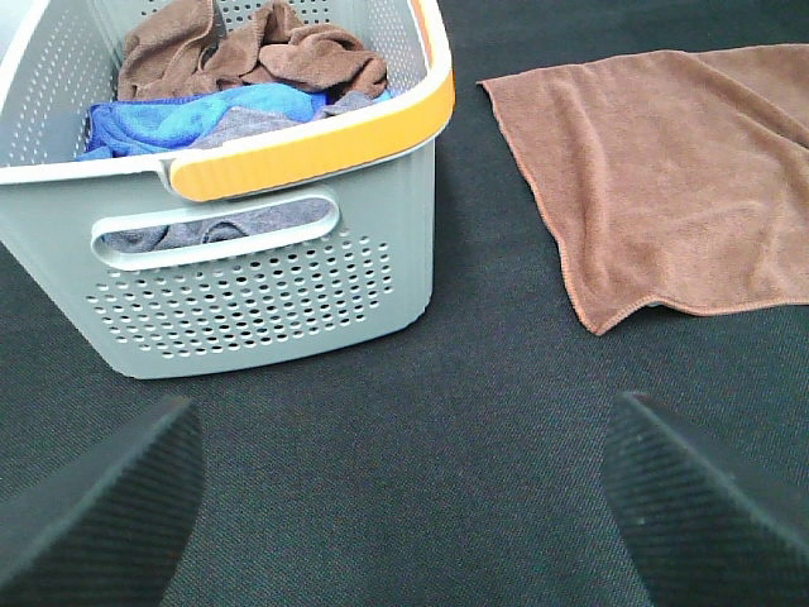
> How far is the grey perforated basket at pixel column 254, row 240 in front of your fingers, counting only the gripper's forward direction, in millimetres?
approximately 216mm
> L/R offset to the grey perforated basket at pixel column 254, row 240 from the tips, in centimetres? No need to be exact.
left: 8cm
